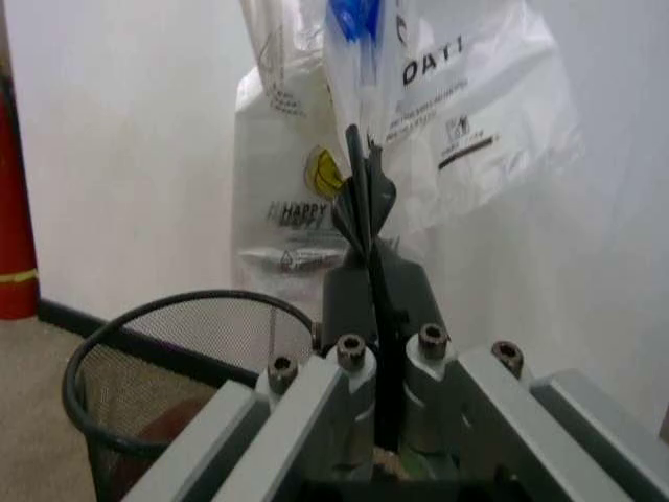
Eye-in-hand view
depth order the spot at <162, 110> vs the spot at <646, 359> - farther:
The spot at <162, 110>
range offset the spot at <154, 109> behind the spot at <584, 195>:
7.0 inches
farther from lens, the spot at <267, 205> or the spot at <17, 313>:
The spot at <17, 313>
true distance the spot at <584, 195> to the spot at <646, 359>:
8.0 inches
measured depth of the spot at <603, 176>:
18.4 inches
